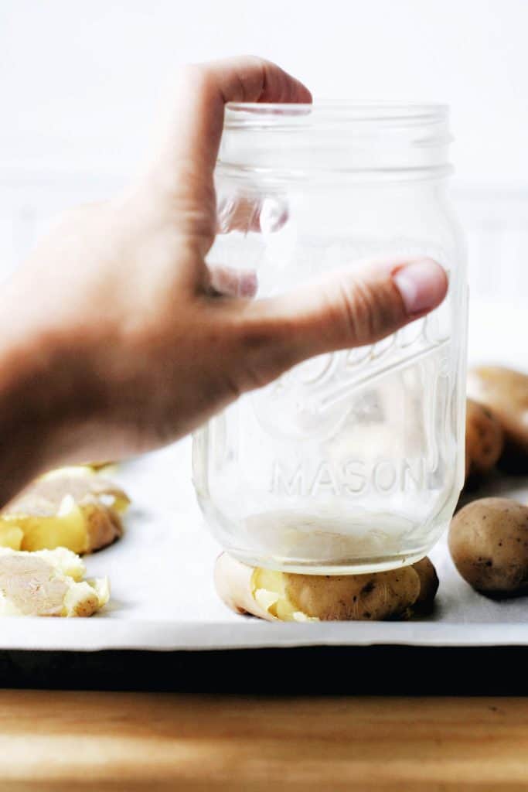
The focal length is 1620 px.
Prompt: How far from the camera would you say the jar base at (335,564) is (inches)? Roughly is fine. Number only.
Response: 19

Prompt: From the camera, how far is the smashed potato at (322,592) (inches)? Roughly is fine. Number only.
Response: 19

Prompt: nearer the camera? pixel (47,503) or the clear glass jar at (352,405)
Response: clear glass jar at (352,405)

